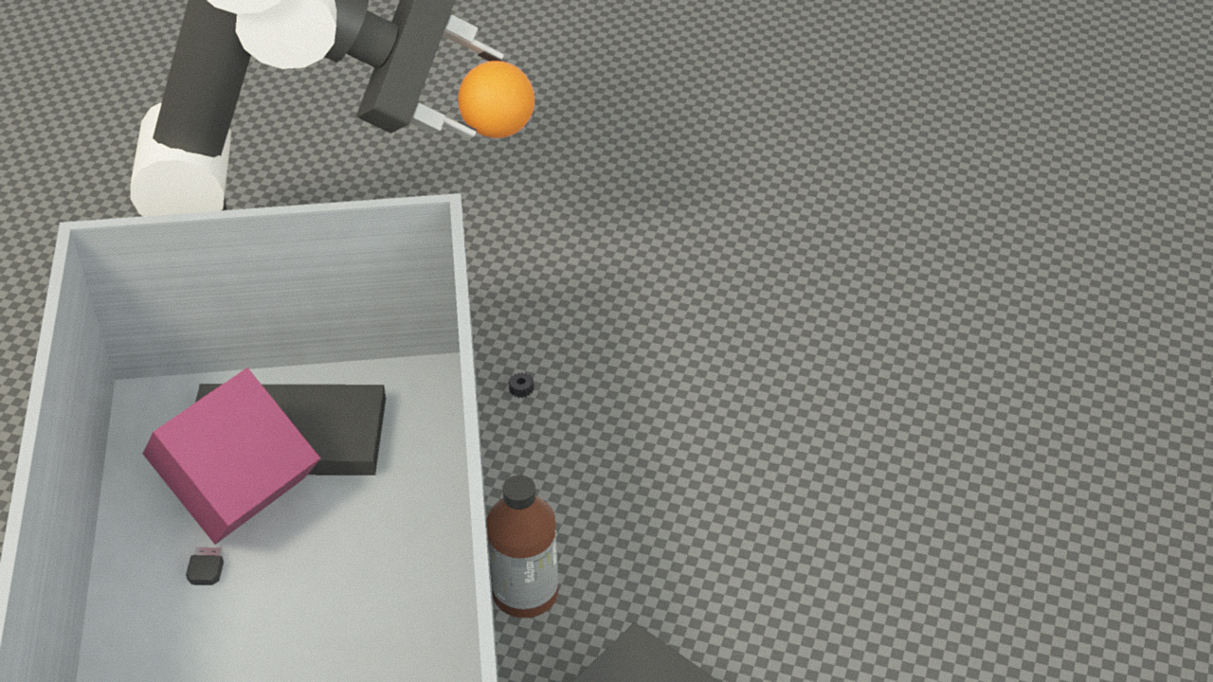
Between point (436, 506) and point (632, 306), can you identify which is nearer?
point (436, 506)

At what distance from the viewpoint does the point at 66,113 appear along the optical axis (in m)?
2.215

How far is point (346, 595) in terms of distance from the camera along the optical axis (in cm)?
167.2

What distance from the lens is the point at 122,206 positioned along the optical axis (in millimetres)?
2085

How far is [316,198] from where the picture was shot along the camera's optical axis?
2.094m

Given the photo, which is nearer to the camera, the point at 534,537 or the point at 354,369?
the point at 534,537

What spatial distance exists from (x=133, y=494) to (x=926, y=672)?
808 millimetres

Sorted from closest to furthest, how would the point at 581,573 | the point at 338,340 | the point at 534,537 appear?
the point at 534,537 < the point at 581,573 < the point at 338,340

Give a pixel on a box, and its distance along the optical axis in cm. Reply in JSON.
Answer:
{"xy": [230, 455], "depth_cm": 167.6}

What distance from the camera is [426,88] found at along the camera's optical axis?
224.8cm

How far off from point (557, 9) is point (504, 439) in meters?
0.787

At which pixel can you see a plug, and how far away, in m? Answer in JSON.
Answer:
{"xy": [205, 566], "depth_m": 1.681}

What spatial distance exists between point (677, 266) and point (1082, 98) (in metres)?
0.618

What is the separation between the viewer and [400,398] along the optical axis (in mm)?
1856

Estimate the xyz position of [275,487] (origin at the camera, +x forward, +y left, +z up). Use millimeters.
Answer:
(1682, 321, -142)

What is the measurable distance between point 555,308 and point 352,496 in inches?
13.50

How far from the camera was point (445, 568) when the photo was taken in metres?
1.694

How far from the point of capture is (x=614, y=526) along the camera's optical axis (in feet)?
5.691

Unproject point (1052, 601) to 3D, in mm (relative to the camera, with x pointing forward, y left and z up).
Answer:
(1666, -429, -251)
